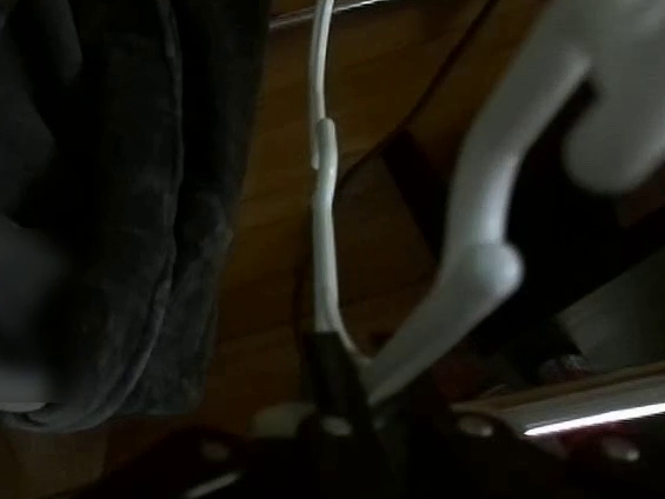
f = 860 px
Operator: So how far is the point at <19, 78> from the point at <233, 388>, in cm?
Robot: 95.5 cm
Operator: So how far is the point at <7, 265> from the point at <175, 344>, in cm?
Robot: 15.4 cm
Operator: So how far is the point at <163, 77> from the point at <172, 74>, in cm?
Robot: 1.8 cm
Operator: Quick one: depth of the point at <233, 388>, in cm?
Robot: 156.7 cm
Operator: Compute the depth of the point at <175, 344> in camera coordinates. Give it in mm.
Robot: 605 mm
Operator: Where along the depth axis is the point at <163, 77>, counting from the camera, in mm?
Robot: 746 mm
